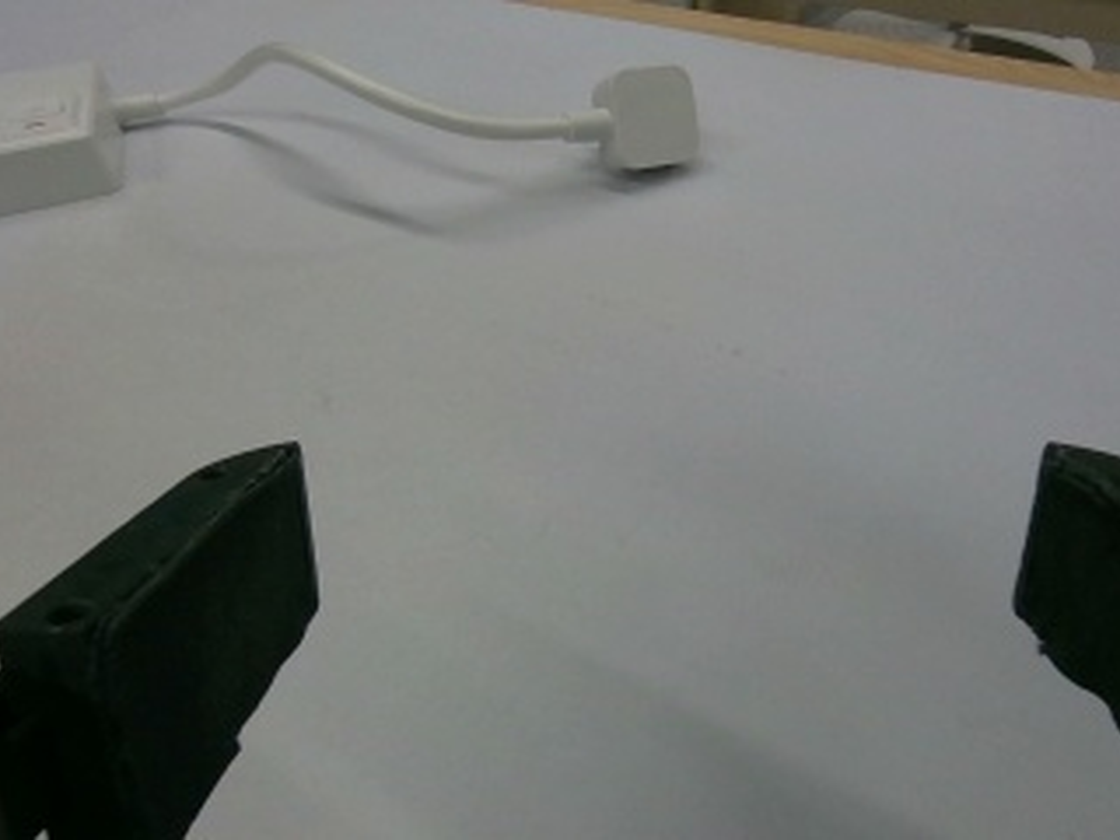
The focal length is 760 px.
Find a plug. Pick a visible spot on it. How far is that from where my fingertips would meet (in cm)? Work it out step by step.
Where the fingertips would meet: at (654, 463), depth ~ 11.2 cm
Plug: at (649, 141), depth ~ 28.5 cm
Ahead = object depth - fingertip depth = 28.5 - 11.2 = 17.3 cm
Right of the fingertips ~ 1.2 cm
Down from the fingertips ~ -11.0 cm
Straight-line distance = sqrt(ahead**2 + right**2 + down**2) = sqrt(17.3**2 + 1.2**2 + (-11.0)**2) = 20.5 cm
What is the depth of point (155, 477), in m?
0.193
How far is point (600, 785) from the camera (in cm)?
13.7
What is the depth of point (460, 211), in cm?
28.1
